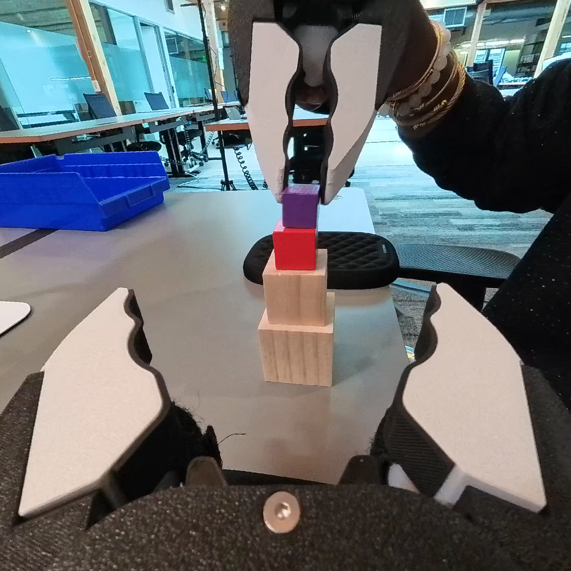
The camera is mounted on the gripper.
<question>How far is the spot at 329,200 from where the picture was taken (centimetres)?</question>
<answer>Roughly 18.7cm.</answer>
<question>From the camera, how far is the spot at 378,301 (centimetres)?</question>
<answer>It's 31.5cm away.</answer>
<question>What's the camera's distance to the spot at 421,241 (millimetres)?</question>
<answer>Estimated at 2082mm.</answer>
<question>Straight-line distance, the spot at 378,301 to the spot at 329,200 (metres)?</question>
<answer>About 0.160m apart.</answer>
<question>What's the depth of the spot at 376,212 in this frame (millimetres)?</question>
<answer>About 2629mm from the camera.</answer>
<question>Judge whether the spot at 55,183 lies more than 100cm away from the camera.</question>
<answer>no</answer>
